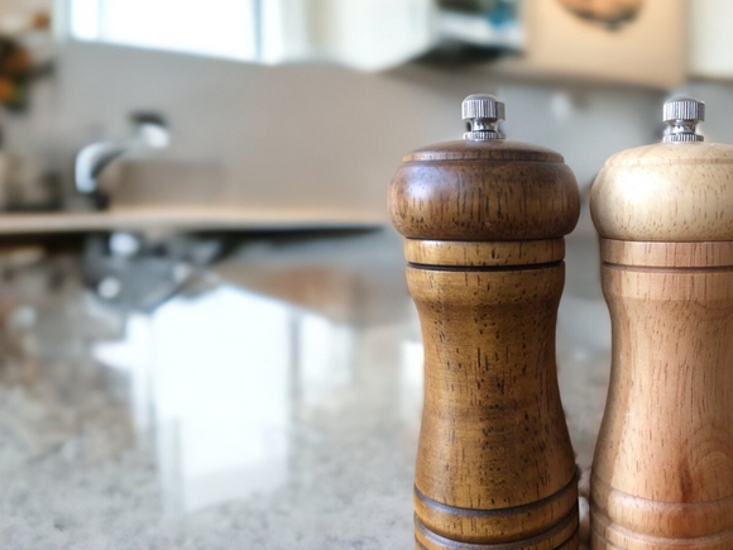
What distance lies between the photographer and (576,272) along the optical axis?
4.59 feet

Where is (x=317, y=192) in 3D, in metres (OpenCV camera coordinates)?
(-0.14, -0.30, 2.95)

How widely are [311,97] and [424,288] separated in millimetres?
2683

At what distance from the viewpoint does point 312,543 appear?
42 cm

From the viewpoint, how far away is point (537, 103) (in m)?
3.10

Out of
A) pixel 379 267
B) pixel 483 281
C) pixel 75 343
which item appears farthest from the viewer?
pixel 379 267

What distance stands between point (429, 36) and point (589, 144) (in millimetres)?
951

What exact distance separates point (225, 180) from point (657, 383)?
263 cm

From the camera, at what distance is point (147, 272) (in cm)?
203

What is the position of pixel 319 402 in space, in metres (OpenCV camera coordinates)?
(-0.03, 0.11, 0.72)

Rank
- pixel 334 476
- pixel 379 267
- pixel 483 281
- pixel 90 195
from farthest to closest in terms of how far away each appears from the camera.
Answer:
1. pixel 90 195
2. pixel 379 267
3. pixel 334 476
4. pixel 483 281

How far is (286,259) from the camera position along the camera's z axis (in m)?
2.29

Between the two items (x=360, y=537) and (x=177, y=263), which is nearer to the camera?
(x=360, y=537)

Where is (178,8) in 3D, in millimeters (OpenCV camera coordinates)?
(-558, -869, 2758)

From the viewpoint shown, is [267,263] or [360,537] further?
[267,263]

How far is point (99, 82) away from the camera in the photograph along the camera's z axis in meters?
2.71

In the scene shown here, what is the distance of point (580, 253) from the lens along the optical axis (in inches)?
53.6

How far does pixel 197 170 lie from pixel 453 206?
2593mm

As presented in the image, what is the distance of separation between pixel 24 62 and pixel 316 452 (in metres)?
2.38

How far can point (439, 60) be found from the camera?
2.90 metres

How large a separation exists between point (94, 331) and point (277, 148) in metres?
1.80

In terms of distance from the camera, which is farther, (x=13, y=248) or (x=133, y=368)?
(x=13, y=248)

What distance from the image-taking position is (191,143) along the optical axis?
2798 mm
